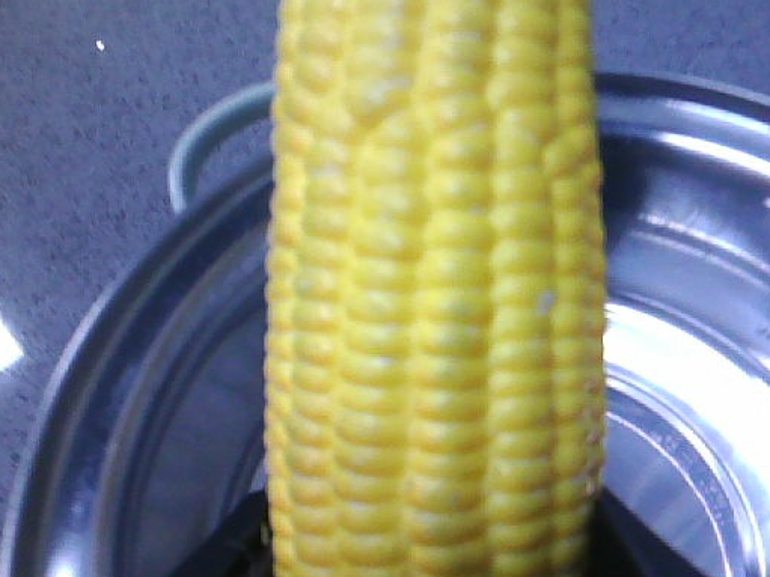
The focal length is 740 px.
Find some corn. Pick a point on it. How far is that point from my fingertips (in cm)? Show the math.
Where the fingertips would meet: at (429, 543), depth ≈ 11.7 cm
Corn: at (434, 365), depth ≈ 8.4 cm
Forward = object depth - fingertip depth = 8.4 - 11.7 = -3.3 cm
Right of the fingertips ≈ 0.0 cm
Down from the fingertips ≈ -2.9 cm
Total distance = sqrt(forward^2 + right^2 + down^2) = sqrt((-3.3)^2 + 0.0^2 + (-2.9)^2) = 4.4 cm
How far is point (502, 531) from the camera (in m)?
0.086
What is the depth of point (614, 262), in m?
0.228
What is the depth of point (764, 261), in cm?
20.4
